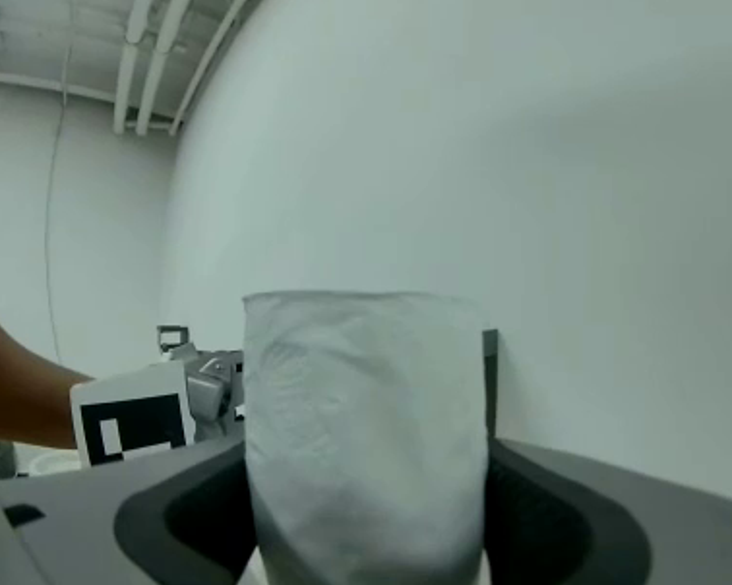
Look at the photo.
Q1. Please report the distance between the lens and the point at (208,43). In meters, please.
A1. It's about 1.393 meters away.

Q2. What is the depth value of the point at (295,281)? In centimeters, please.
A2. The camera is 47.8 centimeters from the point at (295,281).

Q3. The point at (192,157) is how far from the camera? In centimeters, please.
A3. That's 130.1 centimeters.

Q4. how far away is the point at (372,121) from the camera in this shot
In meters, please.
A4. Roughly 0.368 meters.

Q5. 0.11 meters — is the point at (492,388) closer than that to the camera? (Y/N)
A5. N

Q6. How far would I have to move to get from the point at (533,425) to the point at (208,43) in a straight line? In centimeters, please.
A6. My estimate is 236.0 centimeters.

